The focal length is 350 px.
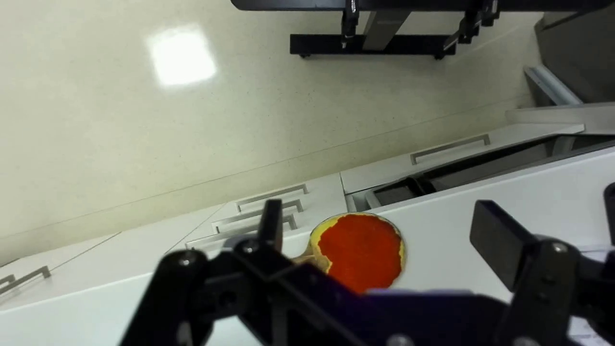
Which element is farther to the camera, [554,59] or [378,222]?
[554,59]

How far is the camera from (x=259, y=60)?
1482 mm

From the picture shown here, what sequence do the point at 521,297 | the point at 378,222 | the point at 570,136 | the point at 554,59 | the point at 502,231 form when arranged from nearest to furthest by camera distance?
the point at 521,297 → the point at 502,231 → the point at 378,222 → the point at 570,136 → the point at 554,59

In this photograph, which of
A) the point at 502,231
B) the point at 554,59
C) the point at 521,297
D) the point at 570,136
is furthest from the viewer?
the point at 554,59

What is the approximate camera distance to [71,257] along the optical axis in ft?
4.026

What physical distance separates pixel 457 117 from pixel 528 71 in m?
0.326

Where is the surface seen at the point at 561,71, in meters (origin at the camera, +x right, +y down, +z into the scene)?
(0.959, -0.395, 1.346)

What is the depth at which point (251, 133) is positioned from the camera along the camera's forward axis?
1.532m

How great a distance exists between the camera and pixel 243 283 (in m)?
0.113

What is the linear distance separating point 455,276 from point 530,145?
1.844 ft

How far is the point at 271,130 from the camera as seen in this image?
60.06 inches

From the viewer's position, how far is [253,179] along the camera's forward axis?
1.558 metres

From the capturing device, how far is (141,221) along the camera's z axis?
63.20 inches

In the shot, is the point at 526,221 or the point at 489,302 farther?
the point at 526,221

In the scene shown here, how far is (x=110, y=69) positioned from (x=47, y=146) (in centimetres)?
45.8

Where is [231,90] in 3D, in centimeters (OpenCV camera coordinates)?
(-33.5, -36.3, 150.7)

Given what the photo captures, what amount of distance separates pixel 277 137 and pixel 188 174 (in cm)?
43.4

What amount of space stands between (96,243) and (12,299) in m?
0.626

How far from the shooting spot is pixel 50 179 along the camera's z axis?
1.598 meters

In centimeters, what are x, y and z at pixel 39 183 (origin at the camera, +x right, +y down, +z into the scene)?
(-122.9, 4.0, 160.4)

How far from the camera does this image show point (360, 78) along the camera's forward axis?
147.5cm

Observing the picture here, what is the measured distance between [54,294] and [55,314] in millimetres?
46
